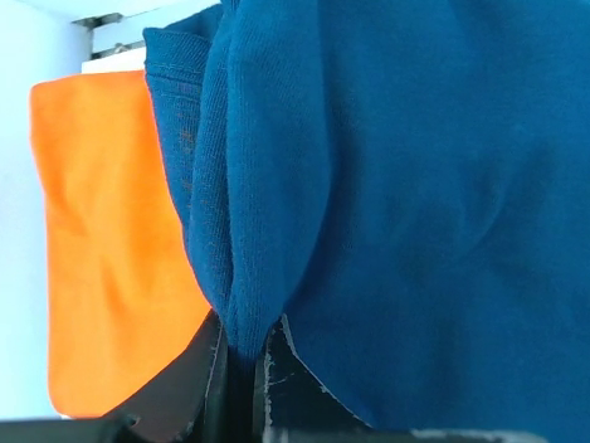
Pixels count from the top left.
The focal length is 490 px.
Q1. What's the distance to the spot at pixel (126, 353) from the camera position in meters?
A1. Approx. 0.260 m.

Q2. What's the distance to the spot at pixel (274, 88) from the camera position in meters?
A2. Approx. 0.116 m.

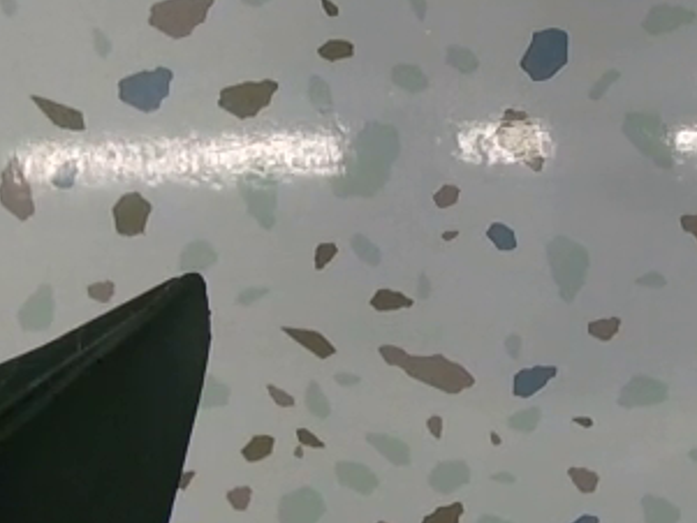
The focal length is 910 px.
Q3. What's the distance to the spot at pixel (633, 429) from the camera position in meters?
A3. Approx. 0.286 m.

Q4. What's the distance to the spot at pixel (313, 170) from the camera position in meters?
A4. Approx. 0.279 m.

